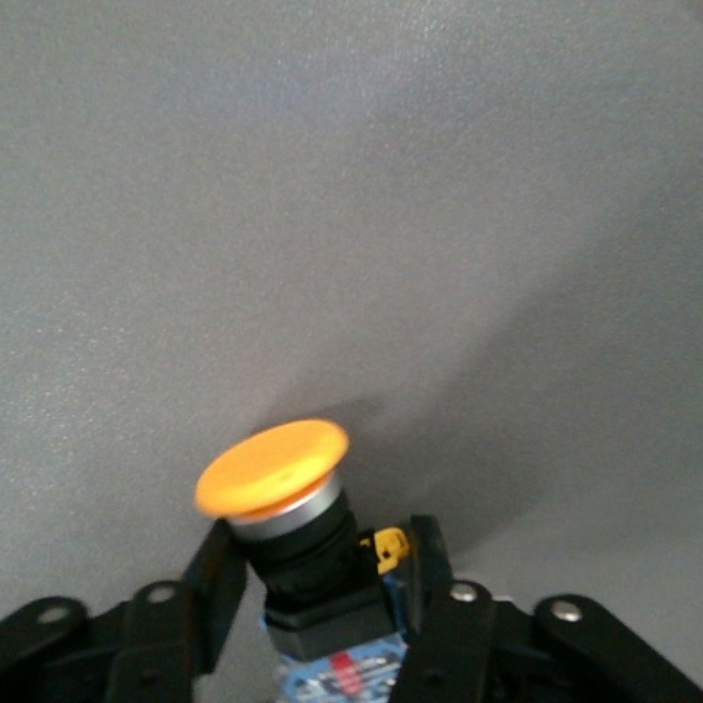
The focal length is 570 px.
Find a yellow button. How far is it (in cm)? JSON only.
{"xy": [273, 469], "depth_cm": 13.3}
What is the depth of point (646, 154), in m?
0.15
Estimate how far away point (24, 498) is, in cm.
16.0
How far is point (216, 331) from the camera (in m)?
0.15
